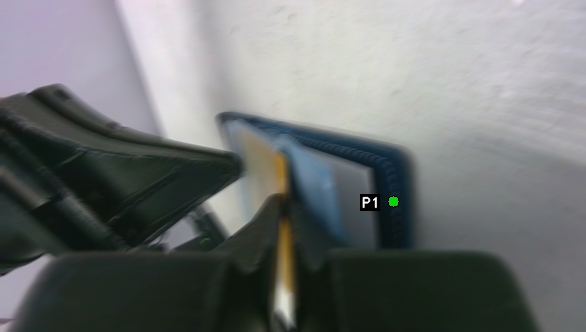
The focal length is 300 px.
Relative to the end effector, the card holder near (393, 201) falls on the right.
